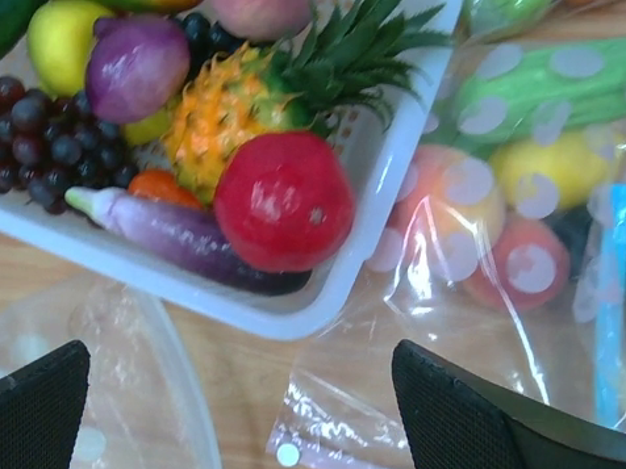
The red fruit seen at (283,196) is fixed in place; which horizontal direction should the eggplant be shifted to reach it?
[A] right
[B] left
[A] right
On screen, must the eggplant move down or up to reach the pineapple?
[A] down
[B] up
[B] up
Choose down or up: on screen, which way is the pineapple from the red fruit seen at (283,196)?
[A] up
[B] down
[A] up
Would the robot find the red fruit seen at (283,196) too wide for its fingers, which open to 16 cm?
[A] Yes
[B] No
[B] No
